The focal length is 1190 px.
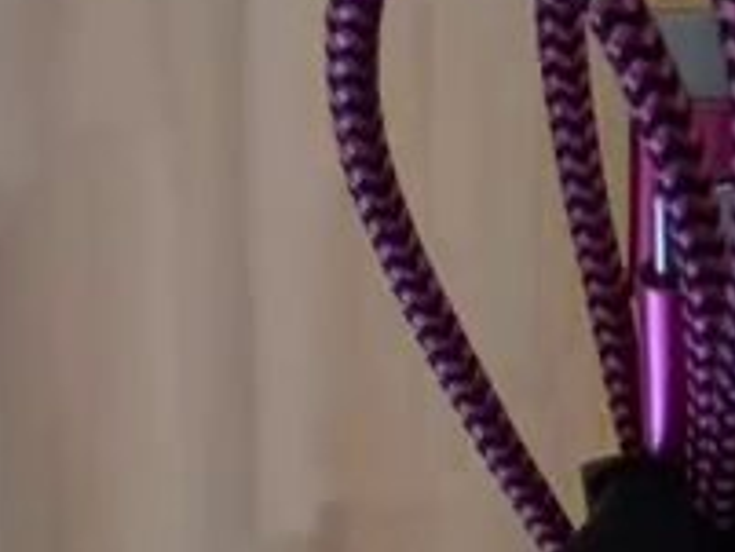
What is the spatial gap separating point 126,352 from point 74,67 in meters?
0.09

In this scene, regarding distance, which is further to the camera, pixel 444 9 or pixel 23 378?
pixel 23 378

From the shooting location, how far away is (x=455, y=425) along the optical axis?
1.140ft

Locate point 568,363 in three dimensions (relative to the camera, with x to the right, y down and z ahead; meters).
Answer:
(0.057, 0.025, 0.332)

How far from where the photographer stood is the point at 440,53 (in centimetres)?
34.0

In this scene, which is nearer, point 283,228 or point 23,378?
point 283,228

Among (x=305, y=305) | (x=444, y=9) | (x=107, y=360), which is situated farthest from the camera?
(x=107, y=360)

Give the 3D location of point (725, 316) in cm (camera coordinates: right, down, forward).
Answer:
(2.8, 0.3, 9.1)

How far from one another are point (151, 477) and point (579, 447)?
0.458 ft

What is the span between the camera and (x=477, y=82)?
0.34 meters

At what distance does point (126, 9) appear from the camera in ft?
1.24

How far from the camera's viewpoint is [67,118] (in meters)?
0.39

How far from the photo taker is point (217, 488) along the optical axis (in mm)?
382

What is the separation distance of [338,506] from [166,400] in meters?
0.06

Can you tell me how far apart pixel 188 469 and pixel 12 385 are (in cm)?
6.6

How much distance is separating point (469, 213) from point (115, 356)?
4.94 inches

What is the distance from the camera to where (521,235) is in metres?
0.33

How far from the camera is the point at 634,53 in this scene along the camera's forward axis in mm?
92

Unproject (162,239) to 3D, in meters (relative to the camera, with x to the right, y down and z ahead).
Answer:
(-0.060, -0.011, 0.381)

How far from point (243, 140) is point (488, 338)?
9.4cm

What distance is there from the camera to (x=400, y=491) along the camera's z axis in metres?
0.36

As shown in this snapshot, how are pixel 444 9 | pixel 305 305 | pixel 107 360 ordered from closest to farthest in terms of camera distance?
1. pixel 444 9
2. pixel 305 305
3. pixel 107 360
